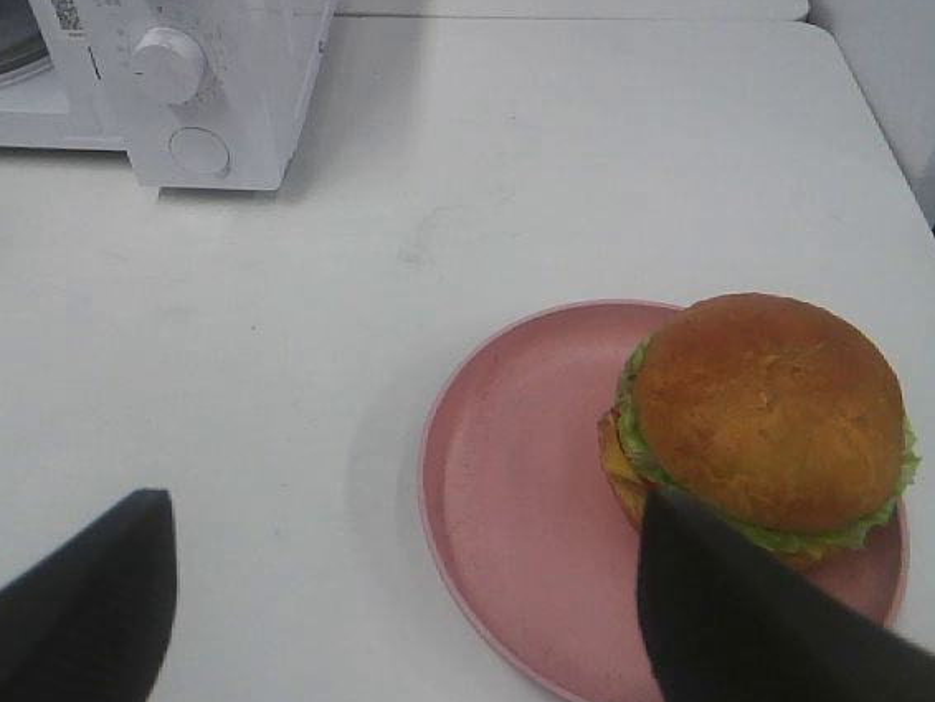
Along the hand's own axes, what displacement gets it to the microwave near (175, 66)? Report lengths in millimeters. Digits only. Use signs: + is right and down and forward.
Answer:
(-117, -47, +362)
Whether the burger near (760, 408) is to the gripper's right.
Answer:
Yep
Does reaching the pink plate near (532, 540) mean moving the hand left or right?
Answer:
right
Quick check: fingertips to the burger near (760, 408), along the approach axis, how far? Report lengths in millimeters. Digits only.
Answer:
158
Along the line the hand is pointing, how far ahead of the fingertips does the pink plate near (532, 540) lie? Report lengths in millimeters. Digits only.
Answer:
211
